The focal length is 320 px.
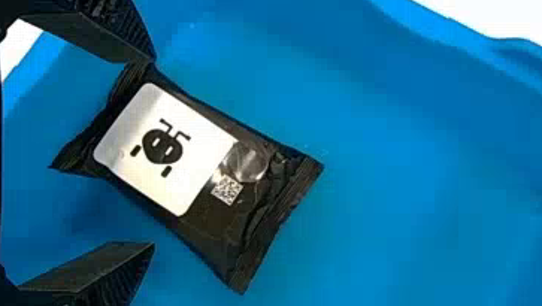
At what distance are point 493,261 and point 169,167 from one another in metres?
0.20

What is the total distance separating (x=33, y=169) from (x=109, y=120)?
4.8cm

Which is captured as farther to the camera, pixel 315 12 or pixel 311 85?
pixel 311 85

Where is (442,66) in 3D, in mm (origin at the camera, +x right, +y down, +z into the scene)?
(90, -46, 169)

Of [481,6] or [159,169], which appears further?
[481,6]

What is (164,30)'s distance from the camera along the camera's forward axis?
0.712ft

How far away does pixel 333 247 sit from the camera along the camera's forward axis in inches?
7.93

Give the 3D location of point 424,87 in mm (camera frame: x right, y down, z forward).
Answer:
(90, -39, 188)

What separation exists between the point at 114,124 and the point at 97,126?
0.043 ft

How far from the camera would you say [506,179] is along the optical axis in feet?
0.68

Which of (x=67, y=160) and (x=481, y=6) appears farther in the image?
(x=481, y=6)

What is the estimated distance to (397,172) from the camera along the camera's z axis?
20.8cm

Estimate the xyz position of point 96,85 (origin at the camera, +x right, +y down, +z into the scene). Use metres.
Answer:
(-0.101, -0.039, 0.187)

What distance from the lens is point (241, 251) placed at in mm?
187

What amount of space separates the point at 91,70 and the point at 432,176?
0.21 metres

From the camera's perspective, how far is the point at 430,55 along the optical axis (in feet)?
0.55

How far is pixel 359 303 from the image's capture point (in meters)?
0.20

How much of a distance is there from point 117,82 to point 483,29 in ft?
0.83

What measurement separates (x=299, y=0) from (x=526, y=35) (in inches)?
6.71

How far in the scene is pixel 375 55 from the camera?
188 millimetres

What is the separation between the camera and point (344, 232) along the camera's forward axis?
203mm
